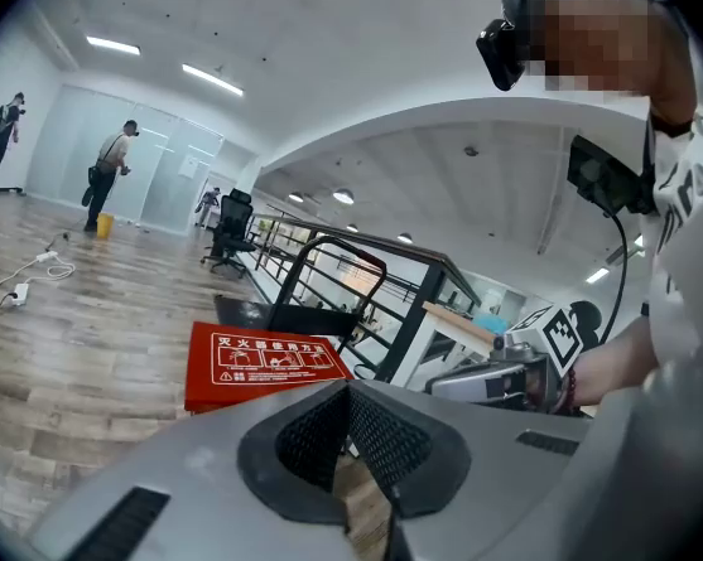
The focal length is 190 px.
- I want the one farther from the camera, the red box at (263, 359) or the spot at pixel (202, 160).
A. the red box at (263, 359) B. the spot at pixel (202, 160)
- B. the spot at pixel (202, 160)
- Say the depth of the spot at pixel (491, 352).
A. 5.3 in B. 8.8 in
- B. 8.8 in
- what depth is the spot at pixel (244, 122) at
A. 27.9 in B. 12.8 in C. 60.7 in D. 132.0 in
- D. 132.0 in
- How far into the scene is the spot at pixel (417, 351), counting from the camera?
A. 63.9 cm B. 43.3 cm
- A. 63.9 cm
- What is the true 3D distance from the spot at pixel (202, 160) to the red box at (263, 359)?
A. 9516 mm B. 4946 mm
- B. 4946 mm
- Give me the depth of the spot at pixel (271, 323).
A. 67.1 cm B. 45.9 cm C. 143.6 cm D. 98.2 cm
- A. 67.1 cm
